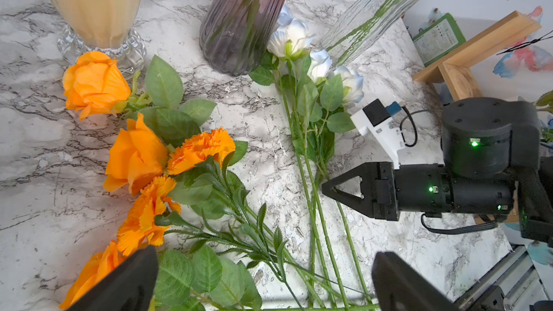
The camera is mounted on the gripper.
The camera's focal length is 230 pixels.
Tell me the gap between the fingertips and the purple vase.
Around 10.5 inches.
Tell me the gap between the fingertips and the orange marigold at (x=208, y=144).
Around 6.3 inches.
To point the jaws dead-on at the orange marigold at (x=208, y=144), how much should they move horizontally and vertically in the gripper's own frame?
2.2 inches left; 1.3 inches down.
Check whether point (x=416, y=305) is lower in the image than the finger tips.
Yes.
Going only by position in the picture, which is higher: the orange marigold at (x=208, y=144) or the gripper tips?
The orange marigold at (x=208, y=144).
